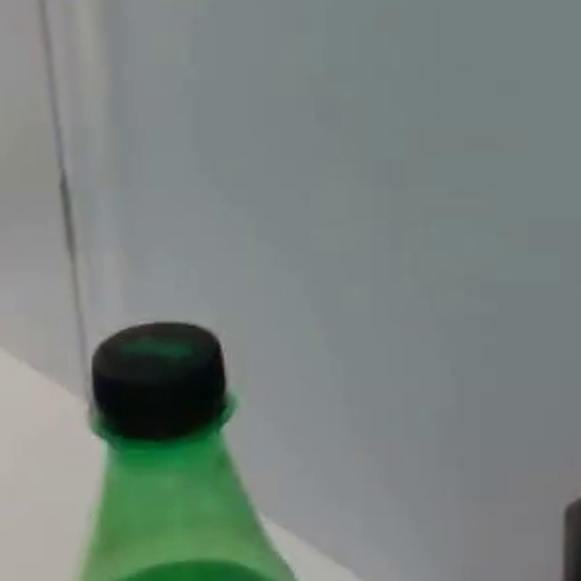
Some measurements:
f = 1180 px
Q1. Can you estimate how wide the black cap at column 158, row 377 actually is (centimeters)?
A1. about 2.9 cm

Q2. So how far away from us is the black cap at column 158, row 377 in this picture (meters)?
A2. about 0.268 m

